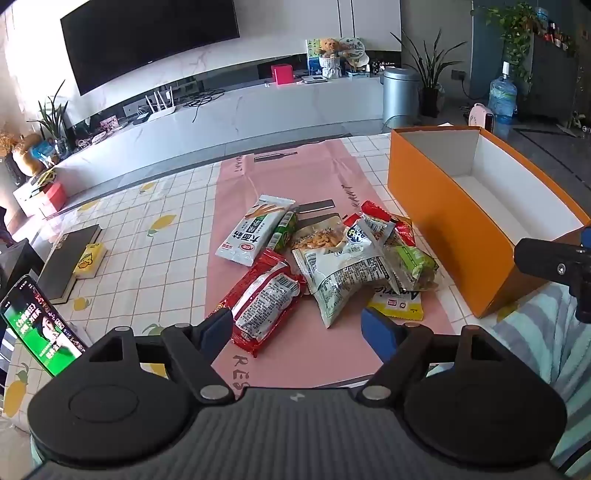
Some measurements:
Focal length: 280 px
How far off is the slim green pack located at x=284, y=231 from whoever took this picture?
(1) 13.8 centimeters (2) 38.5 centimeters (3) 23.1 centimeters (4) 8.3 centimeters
(2) 38.5 centimeters
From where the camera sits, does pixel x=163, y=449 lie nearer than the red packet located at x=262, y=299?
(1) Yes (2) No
(1) Yes
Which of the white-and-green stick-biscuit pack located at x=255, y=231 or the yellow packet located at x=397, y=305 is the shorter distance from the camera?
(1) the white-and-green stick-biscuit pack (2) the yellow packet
(2) the yellow packet
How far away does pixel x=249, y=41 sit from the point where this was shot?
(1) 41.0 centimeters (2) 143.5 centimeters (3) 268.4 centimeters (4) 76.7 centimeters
(2) 143.5 centimeters
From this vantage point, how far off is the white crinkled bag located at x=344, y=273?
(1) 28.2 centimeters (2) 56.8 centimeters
(1) 28.2 centimeters
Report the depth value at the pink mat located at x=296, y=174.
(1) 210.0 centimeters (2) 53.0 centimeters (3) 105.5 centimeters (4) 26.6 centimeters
(2) 53.0 centimeters
